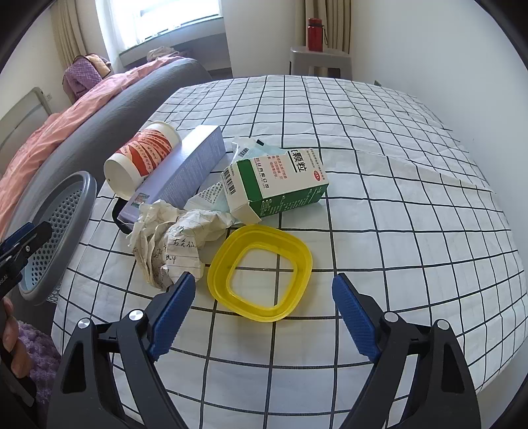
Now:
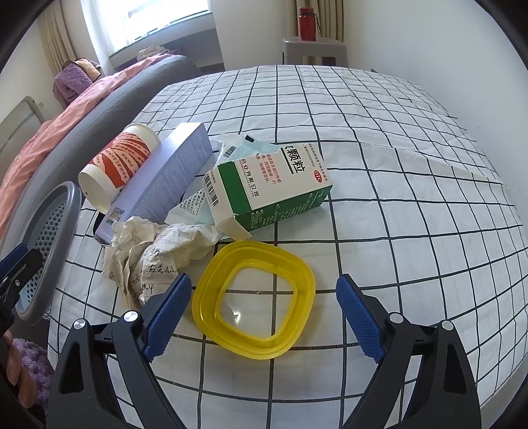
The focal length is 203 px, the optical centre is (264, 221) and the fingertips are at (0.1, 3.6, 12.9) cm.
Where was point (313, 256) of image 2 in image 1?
[310, 242]
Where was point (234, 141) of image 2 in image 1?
[246, 143]
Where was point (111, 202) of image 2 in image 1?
[135, 188]
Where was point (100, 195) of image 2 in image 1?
[124, 182]
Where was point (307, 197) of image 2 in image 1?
[307, 192]
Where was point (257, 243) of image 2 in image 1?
[265, 227]
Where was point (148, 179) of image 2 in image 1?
[170, 171]
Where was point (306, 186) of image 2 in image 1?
[307, 183]
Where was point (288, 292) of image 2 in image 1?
[289, 270]
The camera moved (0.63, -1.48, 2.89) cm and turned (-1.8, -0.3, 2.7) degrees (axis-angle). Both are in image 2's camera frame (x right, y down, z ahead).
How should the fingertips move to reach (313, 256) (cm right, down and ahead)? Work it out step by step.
In image 1: (310, 242)
Lens distortion: small
Without the rotation = (310, 242) rotated by (1.8, 0.3, -2.7) degrees = (312, 233)
Parallax in y = 233 - 256 = -23 px
Pixels from centre = 233 - 221 = 12 px
Depth = (focal length * move down - pixels from centre * move ahead) / parallax = (203 * (-1.48) - 12 * 2.89) / (-23) = (-300.44 - 34.68) / (-23) = -335.12 / (-23) = 14.6 cm
Right of the camera = (x - centre x) * depth / focal length = (313 - 264) * 14.6 / 203 = 3.5 cm
Down from the camera = (y - centre y) * depth / focal length = (256 - 221) * 14.6 / 203 = 2.5 cm
Offset = (right, down, depth) - fingertips = (3.5, 2.5, 14.6) - (0.1, 3.6, 12.9) = (3.4, -1.1, 1.7) cm
Would the fingertips close on that exact spot? no
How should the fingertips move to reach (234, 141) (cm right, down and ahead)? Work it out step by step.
In image 1: (246, 143)
Lens distortion: small
Without the rotation = (246, 143) rotated by (1.8, 0.3, -2.7) degrees = (243, 137)
Parallax in x = 243 - 234 = 9 px, too small to triangulate
Estimated depth ~ 17.6 cm
Right of the camera ~ -2.8 cm
Down from the camera ~ -7.4 cm
Offset = (right, down, depth) - fingertips = (-2.8, -7.4, 17.6) - (0.1, 3.6, 12.9) = (-2.9, -11.0, 4.7) cm
Would the fingertips close on that exact spot? no
